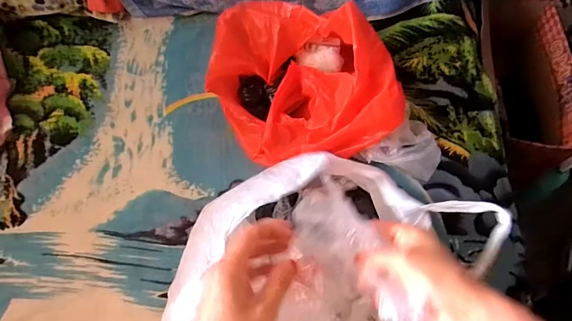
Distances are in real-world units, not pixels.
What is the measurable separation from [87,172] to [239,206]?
376 mm

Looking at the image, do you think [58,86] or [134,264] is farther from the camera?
[58,86]

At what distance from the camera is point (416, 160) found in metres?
0.54

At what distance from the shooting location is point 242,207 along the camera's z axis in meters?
0.39

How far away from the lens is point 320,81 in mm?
580

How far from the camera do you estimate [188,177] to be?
637mm

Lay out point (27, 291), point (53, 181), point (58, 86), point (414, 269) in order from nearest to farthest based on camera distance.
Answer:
point (414, 269), point (27, 291), point (53, 181), point (58, 86)

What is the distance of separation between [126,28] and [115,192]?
327 mm

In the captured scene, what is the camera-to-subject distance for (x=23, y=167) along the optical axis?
0.66m

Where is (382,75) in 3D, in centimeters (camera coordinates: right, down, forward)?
(14.3, -12.5, 55.4)

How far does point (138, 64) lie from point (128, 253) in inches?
13.62

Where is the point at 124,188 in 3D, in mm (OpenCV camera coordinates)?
(-264, 45, 628)

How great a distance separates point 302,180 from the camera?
374mm

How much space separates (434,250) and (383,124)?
24.8cm

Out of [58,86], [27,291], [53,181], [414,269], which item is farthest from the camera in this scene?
[58,86]

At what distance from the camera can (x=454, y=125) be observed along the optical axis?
0.61 m

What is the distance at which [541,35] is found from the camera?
0.80m

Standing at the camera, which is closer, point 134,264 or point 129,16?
point 134,264

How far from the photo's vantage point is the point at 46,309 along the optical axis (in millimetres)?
556

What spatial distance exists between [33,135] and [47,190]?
115mm

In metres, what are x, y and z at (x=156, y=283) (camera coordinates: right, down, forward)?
(-0.192, 0.183, 0.569)

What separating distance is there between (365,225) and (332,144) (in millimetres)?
186

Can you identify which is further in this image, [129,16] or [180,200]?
[129,16]
